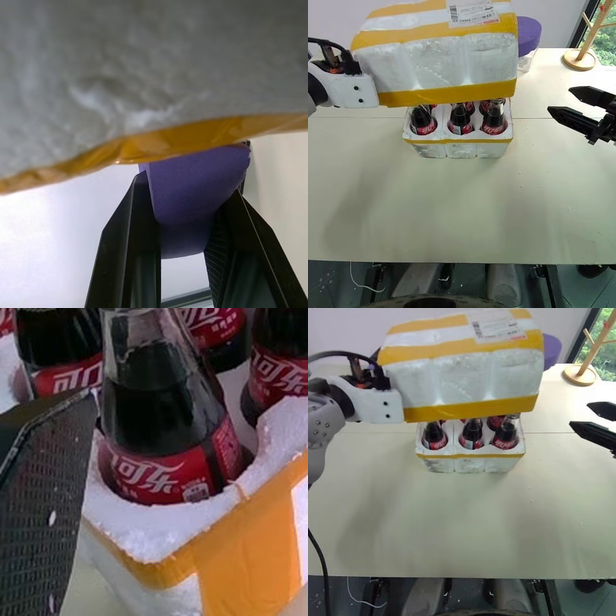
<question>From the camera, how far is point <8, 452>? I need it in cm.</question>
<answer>7.4 cm</answer>
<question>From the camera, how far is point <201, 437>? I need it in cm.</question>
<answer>21.8 cm</answer>
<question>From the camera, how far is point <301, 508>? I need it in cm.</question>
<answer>24.2 cm</answer>
